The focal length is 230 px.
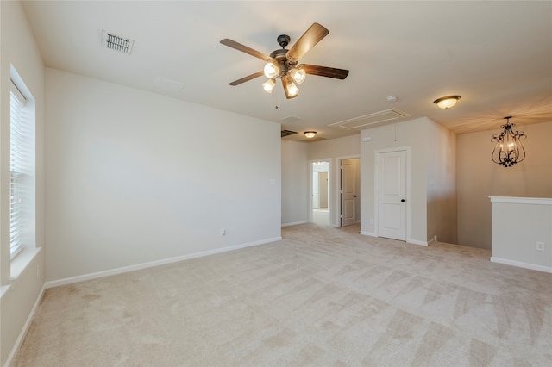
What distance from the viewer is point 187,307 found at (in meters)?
2.39

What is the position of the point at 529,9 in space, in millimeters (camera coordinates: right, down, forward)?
(2051, -1415, 1860)

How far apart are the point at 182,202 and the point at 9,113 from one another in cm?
241

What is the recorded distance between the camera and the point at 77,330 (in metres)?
2.03

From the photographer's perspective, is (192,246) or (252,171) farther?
(252,171)

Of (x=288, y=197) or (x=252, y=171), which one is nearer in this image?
(x=252, y=171)

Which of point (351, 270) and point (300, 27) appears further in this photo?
point (351, 270)

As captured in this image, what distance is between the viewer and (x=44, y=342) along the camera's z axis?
6.14 feet

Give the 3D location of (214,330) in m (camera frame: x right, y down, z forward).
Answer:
(-0.54, 1.30, 2.02)

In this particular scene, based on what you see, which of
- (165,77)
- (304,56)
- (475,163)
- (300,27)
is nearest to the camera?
(300,27)

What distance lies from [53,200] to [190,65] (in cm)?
240

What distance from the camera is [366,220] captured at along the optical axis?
19.0 ft

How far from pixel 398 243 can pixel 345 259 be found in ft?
5.97

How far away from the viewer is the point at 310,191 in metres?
7.61

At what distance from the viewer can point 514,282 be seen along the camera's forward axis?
2973 mm

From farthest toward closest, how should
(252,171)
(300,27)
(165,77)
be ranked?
1. (252,171)
2. (165,77)
3. (300,27)

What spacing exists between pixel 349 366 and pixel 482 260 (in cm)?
362

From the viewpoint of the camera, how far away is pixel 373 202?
18.7ft

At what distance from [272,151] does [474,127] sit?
15.8 feet

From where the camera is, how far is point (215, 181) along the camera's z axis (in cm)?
430

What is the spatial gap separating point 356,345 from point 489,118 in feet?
17.9

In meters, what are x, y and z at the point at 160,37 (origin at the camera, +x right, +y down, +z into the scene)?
(-1.13, -1.43, 2.25)

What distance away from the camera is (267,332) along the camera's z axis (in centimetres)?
198
